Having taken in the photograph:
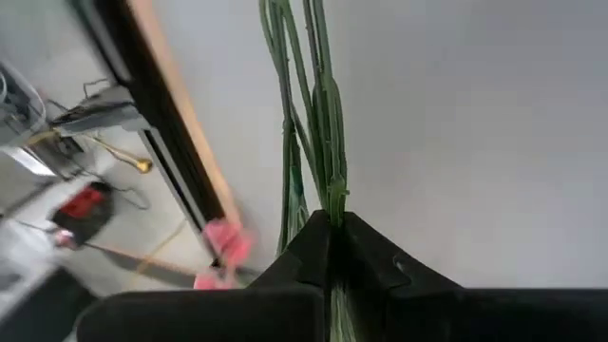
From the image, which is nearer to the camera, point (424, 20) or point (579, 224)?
point (424, 20)

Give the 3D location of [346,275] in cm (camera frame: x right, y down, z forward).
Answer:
(1.1, 2.9, 8.9)

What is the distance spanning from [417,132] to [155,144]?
0.458ft

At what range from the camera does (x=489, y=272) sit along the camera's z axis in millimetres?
165

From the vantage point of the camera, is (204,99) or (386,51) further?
(204,99)

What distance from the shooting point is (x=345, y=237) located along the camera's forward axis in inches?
3.45

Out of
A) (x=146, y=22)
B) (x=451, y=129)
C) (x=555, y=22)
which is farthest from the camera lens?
(x=146, y=22)

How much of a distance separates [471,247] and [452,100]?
0.08 m

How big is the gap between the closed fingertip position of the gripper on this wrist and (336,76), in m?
0.06

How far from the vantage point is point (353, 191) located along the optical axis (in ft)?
0.55

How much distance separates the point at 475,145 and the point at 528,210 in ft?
0.13

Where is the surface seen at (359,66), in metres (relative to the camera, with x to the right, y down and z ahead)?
(0.021, -0.043, 0.123)

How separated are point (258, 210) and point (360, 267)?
143mm

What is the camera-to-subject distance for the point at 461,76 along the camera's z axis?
11.1cm

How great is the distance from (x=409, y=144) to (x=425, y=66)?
0.04 meters

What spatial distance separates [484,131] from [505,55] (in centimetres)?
2.9

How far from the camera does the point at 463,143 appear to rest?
126mm

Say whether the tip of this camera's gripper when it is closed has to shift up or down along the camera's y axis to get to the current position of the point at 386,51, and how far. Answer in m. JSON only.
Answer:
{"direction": "up", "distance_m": 0.065}

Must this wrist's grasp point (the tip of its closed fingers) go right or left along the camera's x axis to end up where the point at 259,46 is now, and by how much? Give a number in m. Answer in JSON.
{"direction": "left", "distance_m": 0.031}

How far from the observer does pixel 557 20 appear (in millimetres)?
92

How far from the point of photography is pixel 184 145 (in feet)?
0.59

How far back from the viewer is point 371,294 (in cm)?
6.6

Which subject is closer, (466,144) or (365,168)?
(466,144)

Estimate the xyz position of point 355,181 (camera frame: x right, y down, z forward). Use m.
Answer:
(0.026, 0.004, 0.163)

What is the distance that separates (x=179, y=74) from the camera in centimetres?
15.9

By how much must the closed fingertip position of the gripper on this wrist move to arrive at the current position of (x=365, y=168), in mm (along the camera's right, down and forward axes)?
(19, -22, 45)

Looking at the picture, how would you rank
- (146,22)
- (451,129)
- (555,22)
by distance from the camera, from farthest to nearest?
(146,22) → (451,129) → (555,22)
